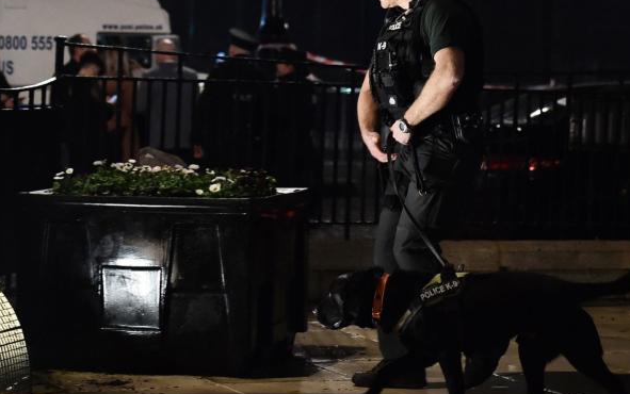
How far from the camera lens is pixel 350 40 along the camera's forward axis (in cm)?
2905

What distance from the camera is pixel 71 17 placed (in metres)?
21.9

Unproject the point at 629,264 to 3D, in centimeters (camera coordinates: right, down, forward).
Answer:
(203, 44, 1125)

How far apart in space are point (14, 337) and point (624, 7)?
22692mm

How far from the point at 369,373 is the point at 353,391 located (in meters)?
0.12

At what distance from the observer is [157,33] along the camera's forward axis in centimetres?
2215

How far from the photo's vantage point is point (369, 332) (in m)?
9.78

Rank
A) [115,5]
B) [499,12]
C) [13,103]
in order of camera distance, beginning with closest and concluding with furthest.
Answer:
[13,103] → [115,5] → [499,12]

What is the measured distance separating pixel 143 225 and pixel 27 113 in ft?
3.95

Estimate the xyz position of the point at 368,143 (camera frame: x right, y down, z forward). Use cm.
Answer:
(24, -25, 792)

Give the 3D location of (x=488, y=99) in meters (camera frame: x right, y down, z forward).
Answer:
(1.11, -0.62, 11.06)

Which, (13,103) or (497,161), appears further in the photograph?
(497,161)

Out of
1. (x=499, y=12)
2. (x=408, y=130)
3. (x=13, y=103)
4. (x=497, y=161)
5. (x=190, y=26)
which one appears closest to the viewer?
(x=408, y=130)

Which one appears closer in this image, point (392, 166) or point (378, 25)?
point (392, 166)

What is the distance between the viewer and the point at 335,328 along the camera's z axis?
7072 millimetres

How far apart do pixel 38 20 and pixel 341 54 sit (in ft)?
28.2

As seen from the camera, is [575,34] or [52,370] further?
[575,34]

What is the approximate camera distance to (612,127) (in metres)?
11.5

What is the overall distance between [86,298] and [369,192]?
10177mm

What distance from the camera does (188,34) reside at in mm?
35315

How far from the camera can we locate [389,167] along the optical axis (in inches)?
306

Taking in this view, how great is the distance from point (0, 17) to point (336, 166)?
446 inches

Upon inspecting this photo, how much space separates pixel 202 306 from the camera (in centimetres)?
807
